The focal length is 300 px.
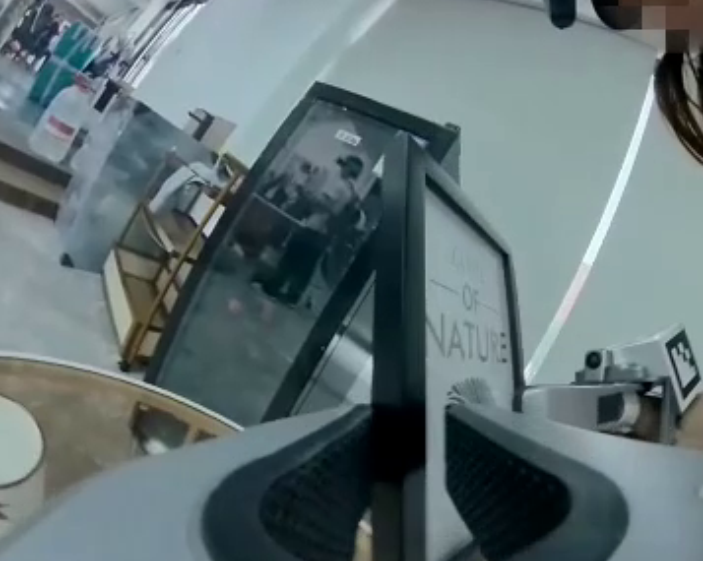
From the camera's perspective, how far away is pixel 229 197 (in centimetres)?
89.3

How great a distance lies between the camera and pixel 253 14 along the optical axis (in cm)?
187.0

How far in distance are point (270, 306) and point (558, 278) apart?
100.0 cm

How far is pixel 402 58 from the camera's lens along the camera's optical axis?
1427 millimetres

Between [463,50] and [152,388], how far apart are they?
1.872 metres

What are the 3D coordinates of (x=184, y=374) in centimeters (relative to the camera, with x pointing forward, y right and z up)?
(64.6, -38.5, -21.6)

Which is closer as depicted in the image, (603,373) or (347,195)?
(603,373)

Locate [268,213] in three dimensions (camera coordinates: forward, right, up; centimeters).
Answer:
(61.7, -17.5, 13.8)

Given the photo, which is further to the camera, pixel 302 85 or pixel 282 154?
pixel 302 85

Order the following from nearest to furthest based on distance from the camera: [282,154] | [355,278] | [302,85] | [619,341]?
[355,278]
[282,154]
[619,341]
[302,85]

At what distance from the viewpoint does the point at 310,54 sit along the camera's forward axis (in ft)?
4.857

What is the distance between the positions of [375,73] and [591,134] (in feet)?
3.937

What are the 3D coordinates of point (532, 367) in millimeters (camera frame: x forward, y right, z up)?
(950, 653, -332)

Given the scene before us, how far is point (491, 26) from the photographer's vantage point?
1.230 meters

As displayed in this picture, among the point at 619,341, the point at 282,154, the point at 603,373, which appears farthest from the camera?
the point at 619,341

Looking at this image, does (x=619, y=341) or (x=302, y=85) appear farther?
(x=302, y=85)

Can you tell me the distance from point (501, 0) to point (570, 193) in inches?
55.06

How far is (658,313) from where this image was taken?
756mm

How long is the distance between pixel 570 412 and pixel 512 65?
5.486ft

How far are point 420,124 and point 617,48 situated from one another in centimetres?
158.0

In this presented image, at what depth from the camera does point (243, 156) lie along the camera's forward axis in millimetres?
1579

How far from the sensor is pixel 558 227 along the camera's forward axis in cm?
97.5

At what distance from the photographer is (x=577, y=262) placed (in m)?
0.926
